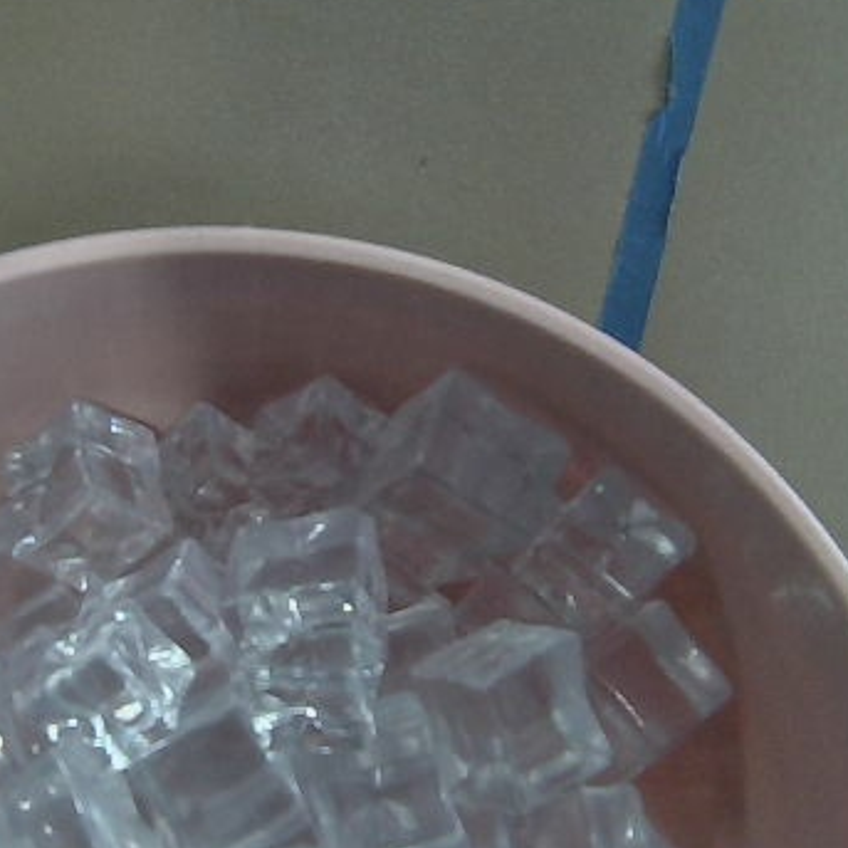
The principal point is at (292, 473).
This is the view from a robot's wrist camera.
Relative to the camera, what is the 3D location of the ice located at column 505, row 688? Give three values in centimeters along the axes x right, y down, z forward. (3.5, 3.5, 18.6)
